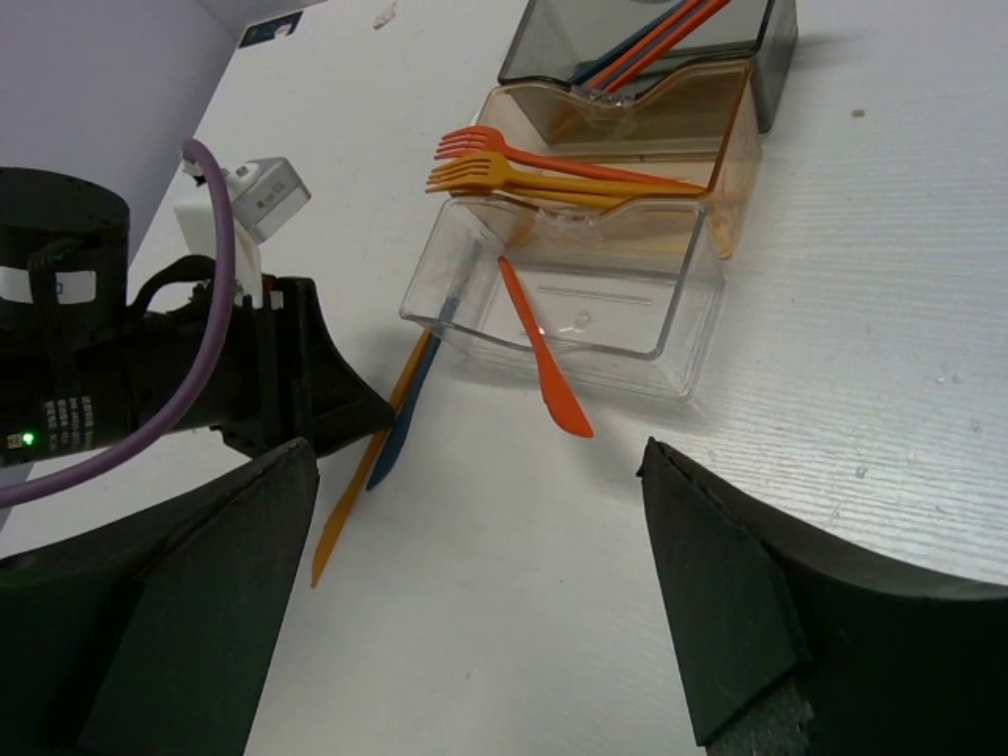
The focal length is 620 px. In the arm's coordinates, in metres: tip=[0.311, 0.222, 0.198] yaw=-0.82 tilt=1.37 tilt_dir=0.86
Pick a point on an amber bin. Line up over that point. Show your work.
Amber bin: at (690, 129)
Spot straight below the gripper: (680, 569)
Offset right in the picture ≈ 0.043 m
Offset up in the picture ≈ 0.242 m
Picture right, in the arm's axes = (cos(yaw), sin(yaw)) = (cos(-0.82), sin(-0.82)) = (0.682, -0.731)
Picture up, in the arm's axes = (-sin(yaw), cos(yaw)) = (0.731, 0.682)
Move = offset right · picture right + offset up · picture up = 0.043 · (0.682, -0.731) + 0.242 · (0.731, 0.682) = (0.206, 0.134) m
Goal = tip + move = (0.311, 0.222) + (0.206, 0.134) = (0.517, 0.356) m
Length of the move = √(0.206² + 0.134²) = 0.246 m
Lined up before moving (within 0.02 m)? 0.246 ≥ 0.02, so no
